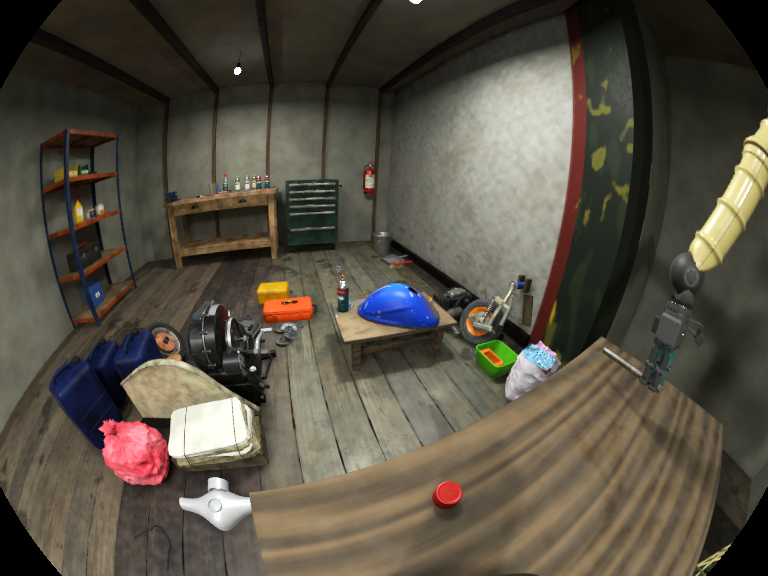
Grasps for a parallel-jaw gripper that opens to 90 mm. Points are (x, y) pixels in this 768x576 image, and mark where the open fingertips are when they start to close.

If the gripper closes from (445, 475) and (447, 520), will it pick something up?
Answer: Yes

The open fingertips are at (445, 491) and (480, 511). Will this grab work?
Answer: No

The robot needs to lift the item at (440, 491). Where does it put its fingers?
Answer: [[428, 487], [464, 507]]

